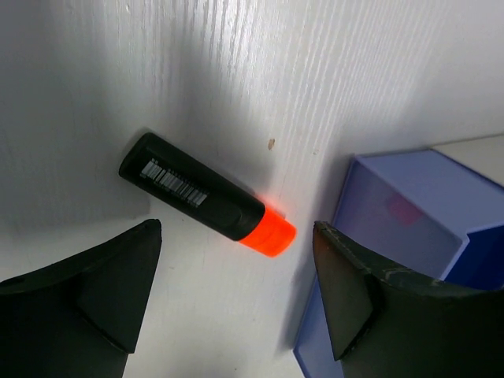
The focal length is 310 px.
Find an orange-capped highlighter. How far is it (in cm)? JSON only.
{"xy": [161, 169], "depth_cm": 13.4}
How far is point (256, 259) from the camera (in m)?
0.211
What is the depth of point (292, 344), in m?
0.307
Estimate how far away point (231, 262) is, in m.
0.203
